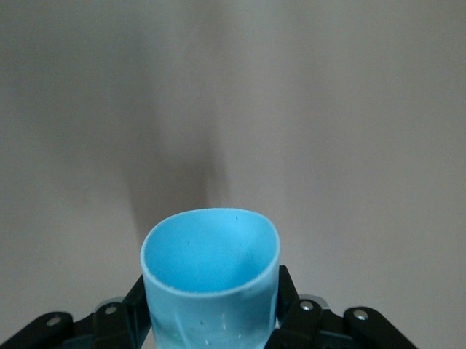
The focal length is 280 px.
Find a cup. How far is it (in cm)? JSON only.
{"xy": [209, 259], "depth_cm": 17.5}
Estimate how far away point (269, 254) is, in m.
0.155
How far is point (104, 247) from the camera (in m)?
0.229
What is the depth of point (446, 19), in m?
0.276
